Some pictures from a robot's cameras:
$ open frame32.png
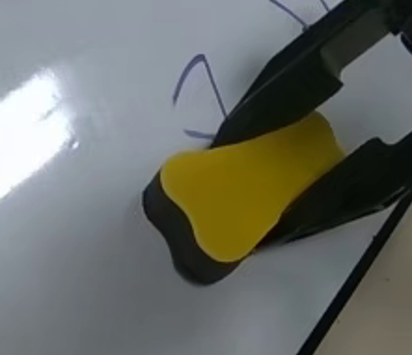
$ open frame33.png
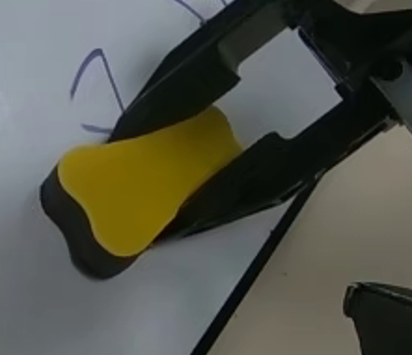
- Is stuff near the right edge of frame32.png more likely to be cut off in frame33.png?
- No.
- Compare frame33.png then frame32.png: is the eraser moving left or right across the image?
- Right.
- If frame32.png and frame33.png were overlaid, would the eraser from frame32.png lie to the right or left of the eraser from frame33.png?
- Right.
